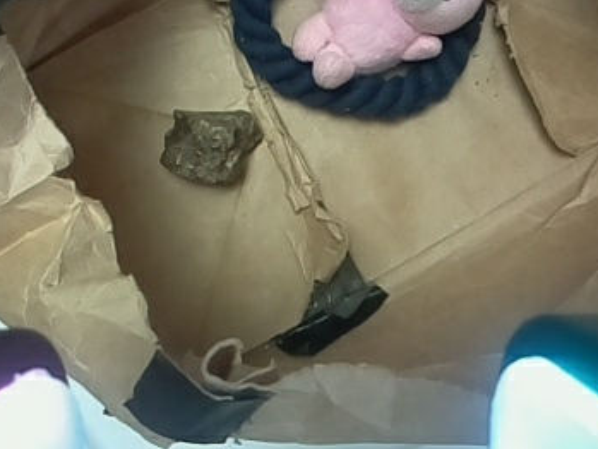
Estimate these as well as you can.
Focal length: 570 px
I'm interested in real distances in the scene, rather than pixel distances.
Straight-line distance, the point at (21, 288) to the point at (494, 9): 21.5 cm.
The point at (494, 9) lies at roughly 24.0 cm from the camera.
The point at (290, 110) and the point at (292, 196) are 3.7 cm apart.
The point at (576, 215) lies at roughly 23.5 cm from the camera.
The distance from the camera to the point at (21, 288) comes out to 14.2 cm.
